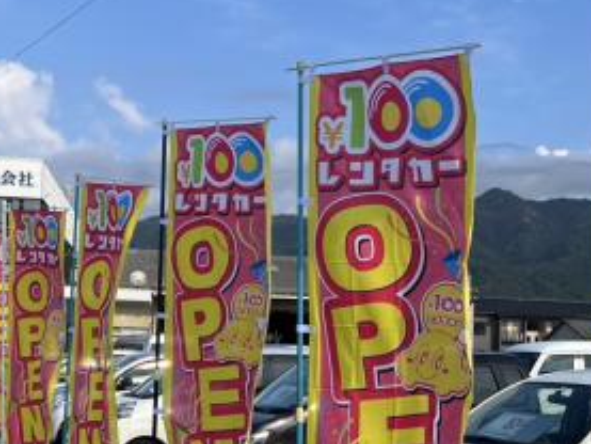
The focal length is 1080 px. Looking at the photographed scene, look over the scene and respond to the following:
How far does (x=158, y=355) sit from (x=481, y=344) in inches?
1202

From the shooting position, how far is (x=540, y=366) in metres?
12.1

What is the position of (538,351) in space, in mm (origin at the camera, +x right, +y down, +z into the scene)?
(2890, 1533, 12621)

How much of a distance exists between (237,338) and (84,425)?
8.21 feet

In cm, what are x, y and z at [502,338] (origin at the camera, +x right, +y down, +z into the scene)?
(777, 436, 3997)

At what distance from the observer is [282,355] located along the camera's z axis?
13.0 m

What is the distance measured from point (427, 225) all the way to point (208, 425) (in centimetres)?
208

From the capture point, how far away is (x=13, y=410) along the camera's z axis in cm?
933

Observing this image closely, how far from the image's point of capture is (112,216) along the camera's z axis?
26.1 feet

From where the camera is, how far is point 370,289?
4.64 metres

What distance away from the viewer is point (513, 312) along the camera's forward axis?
38.8 metres

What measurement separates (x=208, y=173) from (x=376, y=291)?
1.82 m

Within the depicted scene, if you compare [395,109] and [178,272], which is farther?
[178,272]

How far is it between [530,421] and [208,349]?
299 cm

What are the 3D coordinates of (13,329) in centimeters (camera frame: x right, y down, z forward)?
(-244, 94, 944)

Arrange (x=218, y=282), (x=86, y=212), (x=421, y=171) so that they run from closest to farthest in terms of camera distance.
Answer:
1. (x=421, y=171)
2. (x=218, y=282)
3. (x=86, y=212)

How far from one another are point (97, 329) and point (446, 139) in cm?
418

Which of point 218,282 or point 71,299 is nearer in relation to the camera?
point 218,282

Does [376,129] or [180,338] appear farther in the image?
[180,338]

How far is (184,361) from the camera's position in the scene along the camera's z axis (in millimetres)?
6077

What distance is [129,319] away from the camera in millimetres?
37841

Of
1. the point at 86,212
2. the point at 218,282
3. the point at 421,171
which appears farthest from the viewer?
the point at 86,212

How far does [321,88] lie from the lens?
4.98 metres
